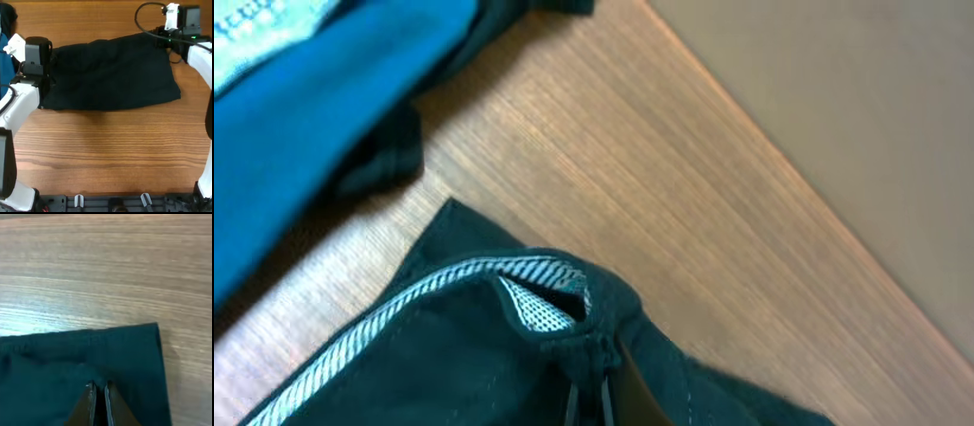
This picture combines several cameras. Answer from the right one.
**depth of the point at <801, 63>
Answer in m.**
0.291 meters.

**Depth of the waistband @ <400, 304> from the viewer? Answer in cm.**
17.2 centimeters.

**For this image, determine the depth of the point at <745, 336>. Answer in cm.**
26.8 centimeters.

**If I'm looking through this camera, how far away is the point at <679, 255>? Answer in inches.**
10.4 inches.

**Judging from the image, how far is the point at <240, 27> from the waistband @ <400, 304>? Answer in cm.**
12.9 centimeters.

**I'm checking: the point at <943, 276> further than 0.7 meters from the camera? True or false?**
False.

